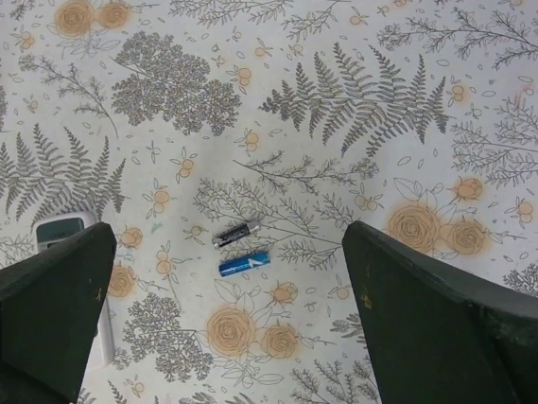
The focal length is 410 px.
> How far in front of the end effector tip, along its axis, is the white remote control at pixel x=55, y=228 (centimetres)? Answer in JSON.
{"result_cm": 11.2}
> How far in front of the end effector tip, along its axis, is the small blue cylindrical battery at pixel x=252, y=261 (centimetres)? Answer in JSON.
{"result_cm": 8.3}
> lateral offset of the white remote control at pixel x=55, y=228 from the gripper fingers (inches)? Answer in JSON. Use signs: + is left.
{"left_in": 5.9}
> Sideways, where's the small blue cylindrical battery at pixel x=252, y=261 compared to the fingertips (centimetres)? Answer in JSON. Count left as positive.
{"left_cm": -1.9}
